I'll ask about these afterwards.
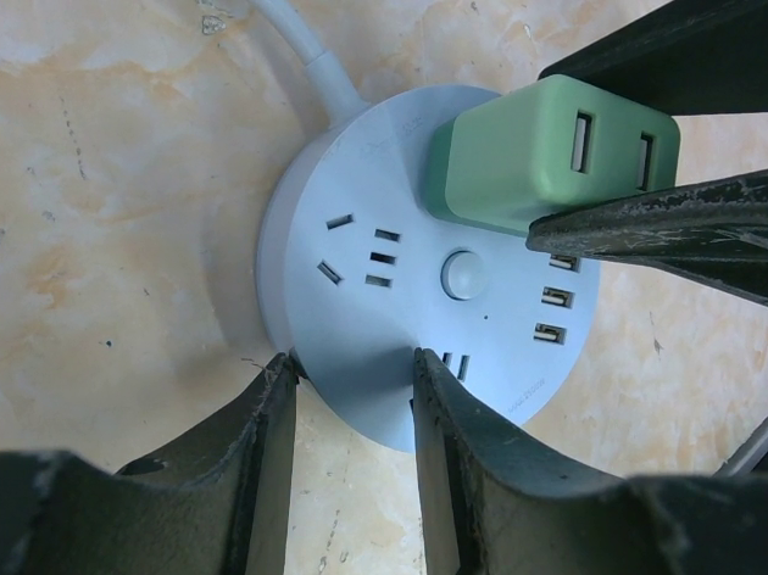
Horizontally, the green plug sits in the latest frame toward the right.
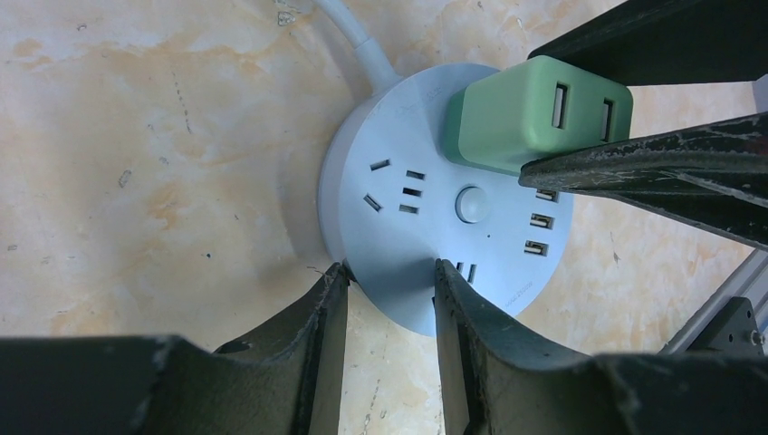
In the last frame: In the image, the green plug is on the right.
